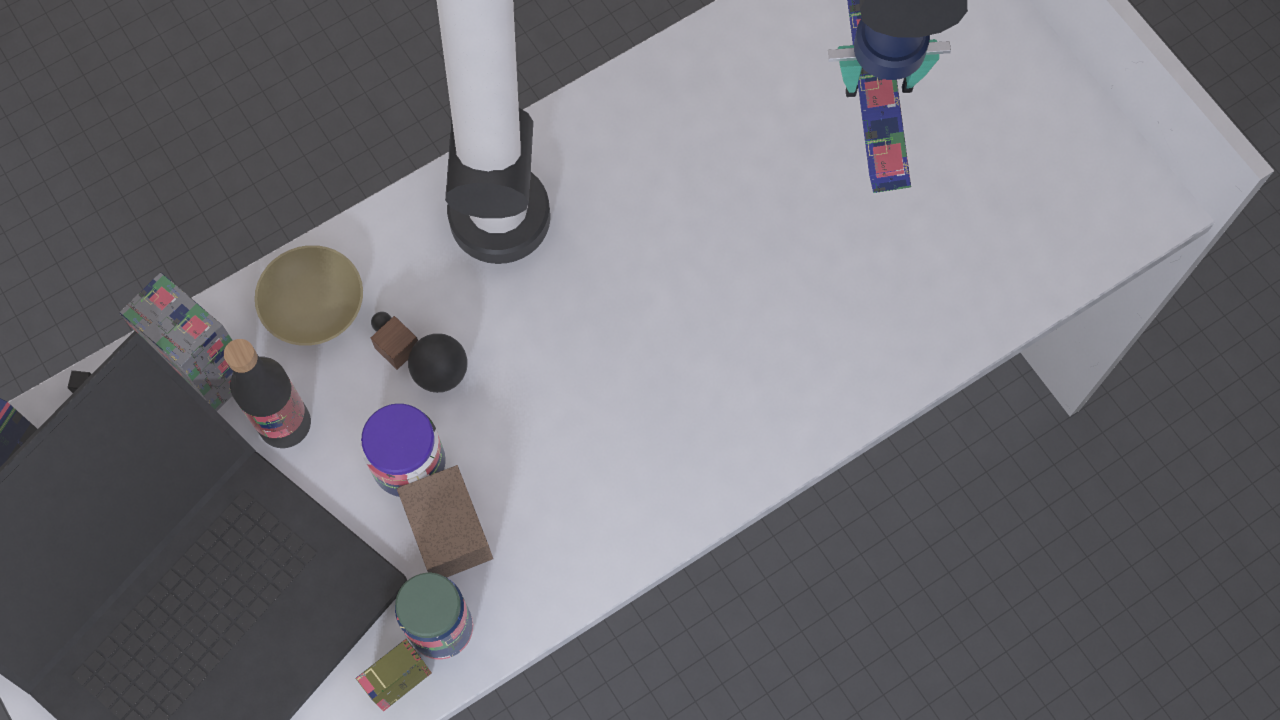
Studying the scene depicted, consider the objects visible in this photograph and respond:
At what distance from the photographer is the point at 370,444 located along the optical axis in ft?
5.807

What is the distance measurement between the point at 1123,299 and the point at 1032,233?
376 millimetres

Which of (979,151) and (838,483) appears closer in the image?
(979,151)

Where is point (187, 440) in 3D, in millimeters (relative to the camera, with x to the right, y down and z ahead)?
(-488, 87, 1793)

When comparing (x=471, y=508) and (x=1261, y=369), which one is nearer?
(x=471, y=508)

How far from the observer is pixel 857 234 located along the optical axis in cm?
196.2

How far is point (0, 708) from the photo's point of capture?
2.485 metres

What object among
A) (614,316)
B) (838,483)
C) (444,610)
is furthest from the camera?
(838,483)

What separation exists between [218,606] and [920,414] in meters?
0.810

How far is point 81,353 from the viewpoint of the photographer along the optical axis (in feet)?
8.781

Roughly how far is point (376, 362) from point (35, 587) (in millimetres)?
439

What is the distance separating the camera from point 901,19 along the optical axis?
1424mm

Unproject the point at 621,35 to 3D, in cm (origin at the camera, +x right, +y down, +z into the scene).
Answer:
(-3.2, -56.1, 287.8)

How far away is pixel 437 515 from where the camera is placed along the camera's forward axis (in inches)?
70.02

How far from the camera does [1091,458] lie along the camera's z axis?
2.623 meters

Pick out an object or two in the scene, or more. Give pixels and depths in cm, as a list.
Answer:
- ball [379,320]: 189.7 cm
- laptop [170,561]: 181.4 cm

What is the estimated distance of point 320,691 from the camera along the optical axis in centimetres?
177.9

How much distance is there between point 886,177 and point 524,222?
0.488 metres
